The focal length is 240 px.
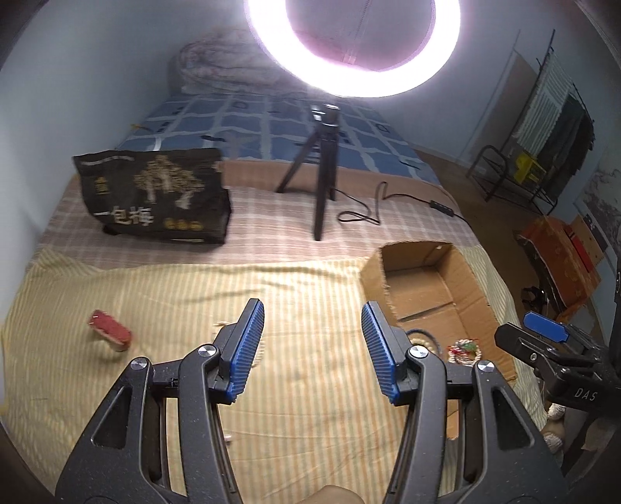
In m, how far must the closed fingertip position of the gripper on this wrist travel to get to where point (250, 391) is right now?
0.16

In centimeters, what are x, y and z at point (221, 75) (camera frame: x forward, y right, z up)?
(75.4, -36.6, 69.3)

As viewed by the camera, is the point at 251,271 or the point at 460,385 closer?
the point at 460,385

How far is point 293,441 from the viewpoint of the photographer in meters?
0.18

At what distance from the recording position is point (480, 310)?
0.29m

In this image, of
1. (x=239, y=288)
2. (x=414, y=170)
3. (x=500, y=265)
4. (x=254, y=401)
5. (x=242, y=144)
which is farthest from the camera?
(x=500, y=265)

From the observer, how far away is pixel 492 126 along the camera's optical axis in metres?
1.51

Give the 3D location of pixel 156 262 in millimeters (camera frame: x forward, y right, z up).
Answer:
(282, -215, -25)

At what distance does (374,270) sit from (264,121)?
620 millimetres

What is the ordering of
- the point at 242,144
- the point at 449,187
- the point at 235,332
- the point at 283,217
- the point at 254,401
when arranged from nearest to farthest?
1. the point at 235,332
2. the point at 254,401
3. the point at 283,217
4. the point at 242,144
5. the point at 449,187

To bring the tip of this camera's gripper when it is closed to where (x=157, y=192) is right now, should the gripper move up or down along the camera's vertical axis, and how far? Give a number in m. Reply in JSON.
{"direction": "up", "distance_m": 0.101}

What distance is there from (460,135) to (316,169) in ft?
6.18

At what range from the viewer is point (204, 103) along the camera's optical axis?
729 mm

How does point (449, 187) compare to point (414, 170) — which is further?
point (449, 187)

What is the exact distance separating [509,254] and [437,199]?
1.09 meters

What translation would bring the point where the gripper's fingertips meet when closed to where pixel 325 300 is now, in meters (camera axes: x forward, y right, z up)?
(0.174, 0.019, -0.039)

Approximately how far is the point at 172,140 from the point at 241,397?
24.13 inches

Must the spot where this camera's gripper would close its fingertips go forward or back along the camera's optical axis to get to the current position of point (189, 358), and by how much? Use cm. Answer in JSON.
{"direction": "back", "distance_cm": 6.2}

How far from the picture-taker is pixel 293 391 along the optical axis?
0.729 ft

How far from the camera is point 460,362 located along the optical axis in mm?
261

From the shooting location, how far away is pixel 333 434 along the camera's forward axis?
0.20 meters

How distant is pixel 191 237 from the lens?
302mm

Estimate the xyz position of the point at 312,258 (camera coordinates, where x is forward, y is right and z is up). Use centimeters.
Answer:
(34.9, 0.2, -2.1)

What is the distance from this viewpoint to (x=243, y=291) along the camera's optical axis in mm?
288

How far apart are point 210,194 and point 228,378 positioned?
0.792 ft

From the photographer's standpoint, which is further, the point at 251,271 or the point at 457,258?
the point at 457,258

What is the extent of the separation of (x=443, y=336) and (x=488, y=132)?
2246 mm
